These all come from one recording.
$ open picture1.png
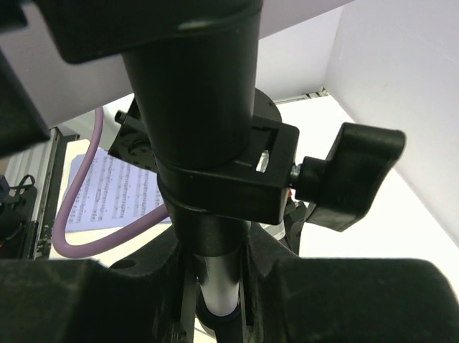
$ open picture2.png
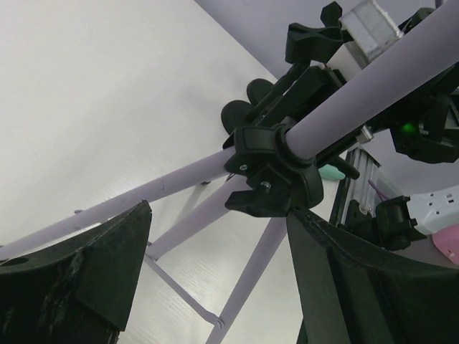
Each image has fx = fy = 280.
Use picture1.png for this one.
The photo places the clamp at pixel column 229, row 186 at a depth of seven centimetres.
